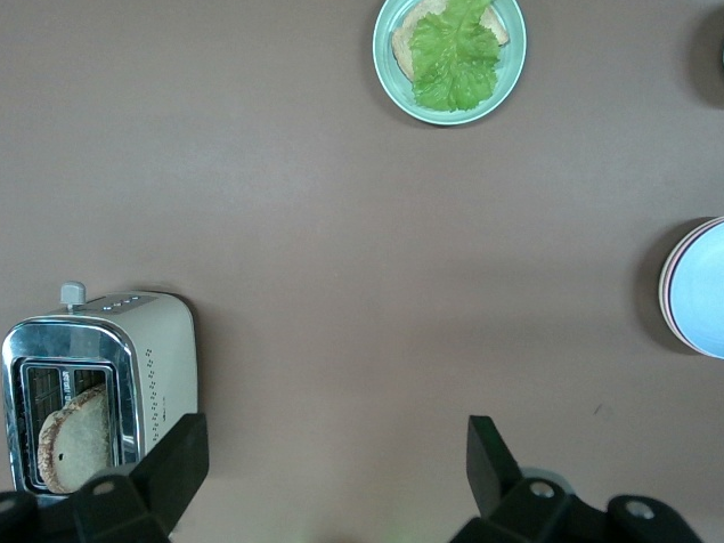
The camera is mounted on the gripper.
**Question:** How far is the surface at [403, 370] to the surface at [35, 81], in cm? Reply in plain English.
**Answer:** Going straight from the surface at [403, 370] to the surface at [35, 81] covers 65.7 cm.

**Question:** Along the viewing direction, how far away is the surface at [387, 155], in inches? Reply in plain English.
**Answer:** Relative to the camera, the surface at [387, 155] sits at a depth of 24.2 in.

